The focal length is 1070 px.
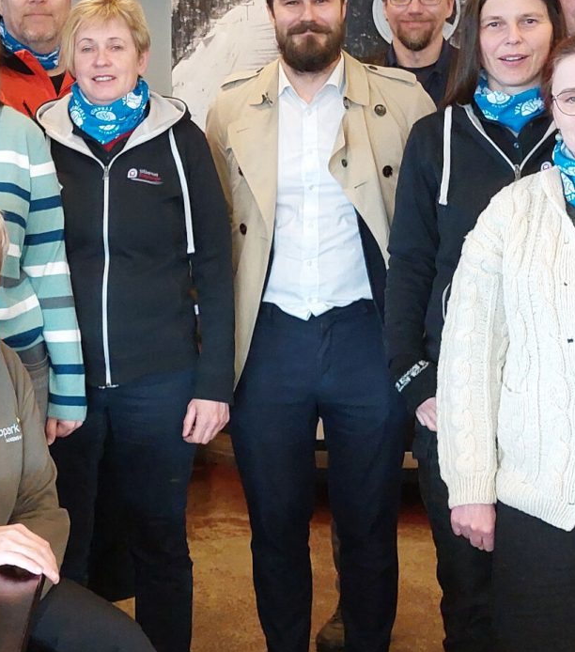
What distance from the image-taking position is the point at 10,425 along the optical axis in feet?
5.74

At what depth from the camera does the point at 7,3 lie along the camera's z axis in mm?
2584

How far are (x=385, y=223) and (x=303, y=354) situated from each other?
337mm

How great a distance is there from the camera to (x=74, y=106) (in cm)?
225

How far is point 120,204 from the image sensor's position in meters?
2.20

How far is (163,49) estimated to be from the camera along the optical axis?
7.52 meters

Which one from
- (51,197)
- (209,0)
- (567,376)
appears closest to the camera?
(567,376)

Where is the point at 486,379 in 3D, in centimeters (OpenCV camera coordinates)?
(34, 9, 187)

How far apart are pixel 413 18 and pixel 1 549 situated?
6.46 ft

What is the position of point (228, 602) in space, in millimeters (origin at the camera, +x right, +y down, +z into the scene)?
(-179, 842, 3270)

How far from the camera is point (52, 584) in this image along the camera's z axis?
164 cm

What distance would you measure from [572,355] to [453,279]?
33cm

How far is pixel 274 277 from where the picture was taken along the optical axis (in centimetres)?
236

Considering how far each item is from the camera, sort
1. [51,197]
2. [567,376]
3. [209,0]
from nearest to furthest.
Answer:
[567,376], [51,197], [209,0]

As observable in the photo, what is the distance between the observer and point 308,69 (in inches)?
92.4

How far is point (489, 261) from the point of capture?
6.04ft

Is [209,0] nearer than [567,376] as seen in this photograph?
No

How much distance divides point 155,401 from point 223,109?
70 centimetres

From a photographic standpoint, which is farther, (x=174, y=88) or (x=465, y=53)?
(x=174, y=88)

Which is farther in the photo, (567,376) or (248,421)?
(248,421)

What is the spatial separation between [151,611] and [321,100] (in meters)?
1.19

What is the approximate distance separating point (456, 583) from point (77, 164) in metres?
1.15

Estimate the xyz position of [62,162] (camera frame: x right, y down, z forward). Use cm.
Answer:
(-47, -34, 223)
